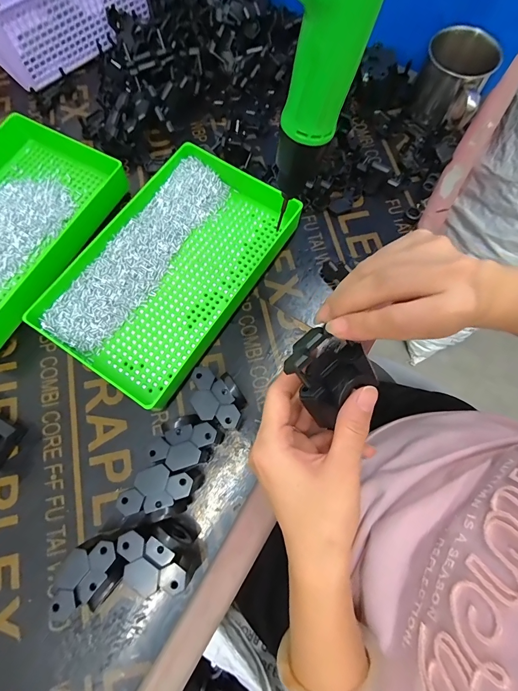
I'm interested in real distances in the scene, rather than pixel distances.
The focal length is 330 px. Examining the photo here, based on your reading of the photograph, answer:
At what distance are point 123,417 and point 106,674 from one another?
0.191 metres

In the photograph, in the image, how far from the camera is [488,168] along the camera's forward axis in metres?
0.638

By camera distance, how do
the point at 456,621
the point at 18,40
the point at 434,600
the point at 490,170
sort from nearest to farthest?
the point at 456,621 → the point at 434,600 → the point at 18,40 → the point at 490,170

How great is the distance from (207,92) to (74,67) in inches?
6.76

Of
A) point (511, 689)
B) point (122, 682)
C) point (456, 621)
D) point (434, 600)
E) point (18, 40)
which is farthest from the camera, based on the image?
point (18, 40)

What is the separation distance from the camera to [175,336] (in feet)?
1.047

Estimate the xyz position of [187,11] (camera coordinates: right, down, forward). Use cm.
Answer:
(-8.4, -39.5, 39.4)

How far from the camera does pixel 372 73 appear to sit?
15.36 inches

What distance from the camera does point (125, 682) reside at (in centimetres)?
25.0

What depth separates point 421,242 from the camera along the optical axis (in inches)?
8.50

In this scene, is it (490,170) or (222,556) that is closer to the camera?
(222,556)

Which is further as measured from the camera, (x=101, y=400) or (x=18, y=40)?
(x=18, y=40)

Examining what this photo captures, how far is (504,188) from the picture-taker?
0.630m

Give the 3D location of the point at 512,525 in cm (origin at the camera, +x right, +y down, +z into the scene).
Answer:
(16.0, 11.4, 21.0)

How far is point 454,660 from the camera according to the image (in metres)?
0.187

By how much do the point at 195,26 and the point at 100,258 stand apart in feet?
1.008

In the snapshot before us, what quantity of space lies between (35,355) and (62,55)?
0.377 metres

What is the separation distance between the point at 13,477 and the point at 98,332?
0.146 meters

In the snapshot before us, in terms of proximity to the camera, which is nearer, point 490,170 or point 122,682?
point 122,682

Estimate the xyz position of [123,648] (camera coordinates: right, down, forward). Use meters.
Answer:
(-0.104, 0.233, 0.255)

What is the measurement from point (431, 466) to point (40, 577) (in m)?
0.350

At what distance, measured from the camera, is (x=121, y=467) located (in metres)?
0.294

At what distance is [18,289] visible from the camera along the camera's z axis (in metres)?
0.336
